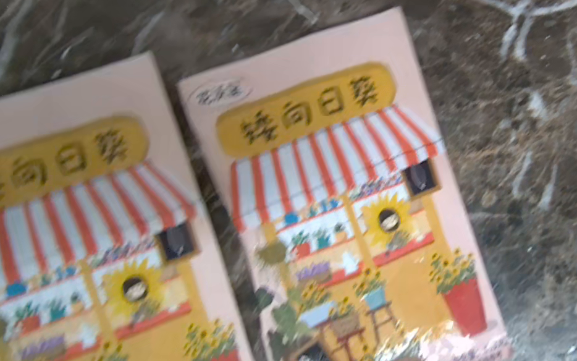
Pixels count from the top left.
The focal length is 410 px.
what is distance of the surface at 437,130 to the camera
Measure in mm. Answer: 196 millimeters
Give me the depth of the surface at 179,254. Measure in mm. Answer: 208 millimeters
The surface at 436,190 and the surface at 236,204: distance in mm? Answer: 96 millimeters
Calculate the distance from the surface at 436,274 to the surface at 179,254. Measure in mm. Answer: 122 millimeters
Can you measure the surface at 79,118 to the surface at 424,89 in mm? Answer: 158 millimeters
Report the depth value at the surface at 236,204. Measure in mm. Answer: 204 millimeters
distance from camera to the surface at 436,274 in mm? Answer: 197 millimeters
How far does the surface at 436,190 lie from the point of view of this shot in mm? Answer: 198 millimeters
